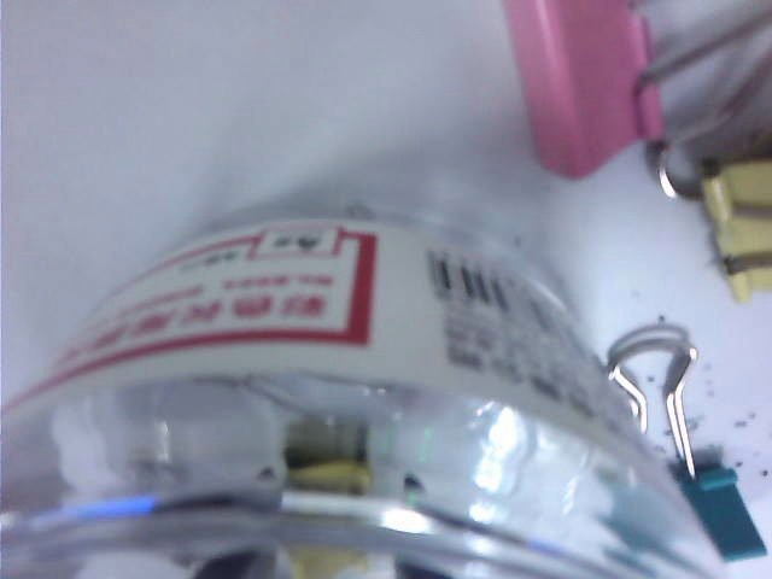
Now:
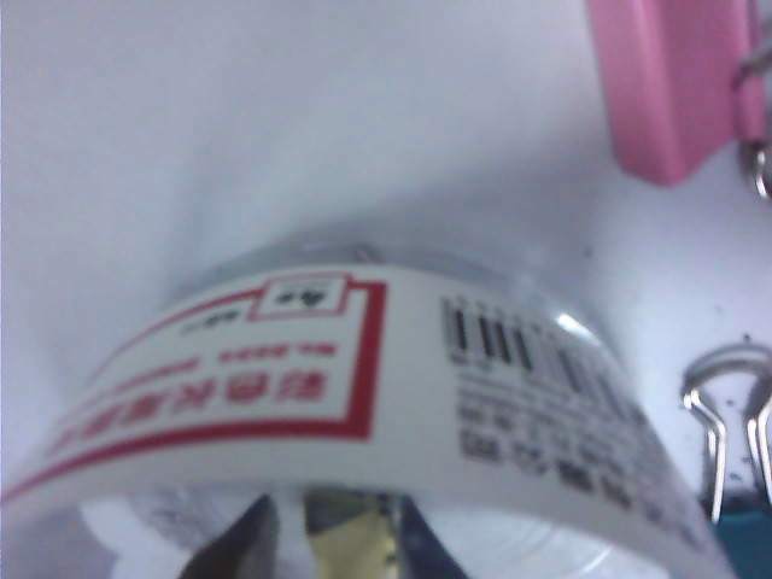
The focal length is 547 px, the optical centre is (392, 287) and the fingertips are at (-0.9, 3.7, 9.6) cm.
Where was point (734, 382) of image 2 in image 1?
[653, 360]
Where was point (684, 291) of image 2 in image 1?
[605, 275]
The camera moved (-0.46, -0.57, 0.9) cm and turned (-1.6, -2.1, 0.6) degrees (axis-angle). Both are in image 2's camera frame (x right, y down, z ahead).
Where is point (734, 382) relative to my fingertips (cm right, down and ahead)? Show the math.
Match in image 1: (653, 360)
Lens distortion: small
With the camera's turn undone = (653, 360) rotated by (1.6, 2.1, -0.6) degrees = (678, 343)
Parallax in x = 678 − 734 = -56 px
Pixels from centre = 678 − 392 = 286 px
Depth = (focal length × move right − pixels from centre × move ahead) / parallax = (547 × (-0.46) − 286 × 0.9) / (-56) = (-251.62 − 257.4) / (-56) = -509.02 / (-56) = 9.1 cm
Right of the camera = (x − centre x) × depth / focal length = (734 − 392) × 9.1 / 547 = 5.7 cm
Down from the camera = (y − centre y) × depth / focal length = (382 − 287) × 9.1 / 547 = 1.6 cm
From the fingertips = (right, down, depth) − fingertips = (5.7, 1.6, 9.1) − (-0.9, 3.7, 9.6) = (6.6, -2.1, -0.5) cm
Would closing now pinch that exact spot? no
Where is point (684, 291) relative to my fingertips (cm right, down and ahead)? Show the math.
Match in image 1: (605, 275)
Lens distortion: small
With the camera's turn undone = (605, 275) rotated by (1.6, 2.1, -0.6) degrees = (628, 257)
Parallax in x = 628 − 684 = -56 px
Pixels from centre = 628 − 392 = 236 px
Depth = (focal length × move right − pixels from centre × move ahead) / parallax = (547 × (-0.46) − 236 × 0.9) / (-56) = (-251.62 − 212.4) / (-56) = -464.02 / (-56) = 8.3 cm
Right of the camera = (x − centre x) × depth / focal length = (684 − 392) × 8.3 / 547 = 4.4 cm
Down from the camera = (y − centre y) × depth / focal length = (291 − 287) × 8.3 / 547 = 0.1 cm
From the fingertips = (right, down, depth) − fingertips = (4.4, 0.1, 8.3) − (-0.9, 3.7, 9.6) = (5.3, -3.6, -1.3) cm
Would closing now pinch that exact spot? no
